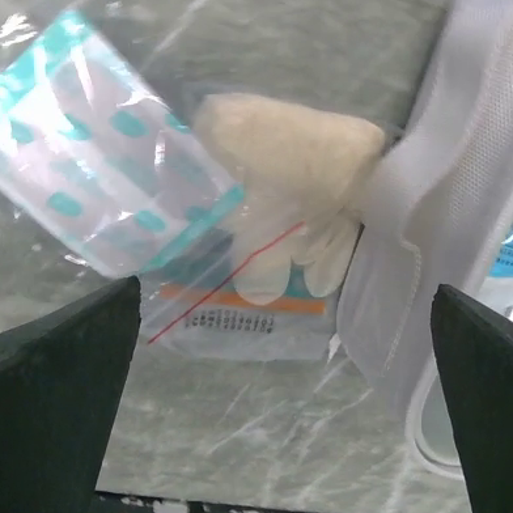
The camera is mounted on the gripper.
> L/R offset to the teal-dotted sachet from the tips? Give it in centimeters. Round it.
7 to the left
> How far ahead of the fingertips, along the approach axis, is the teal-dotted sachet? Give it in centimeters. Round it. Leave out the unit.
6
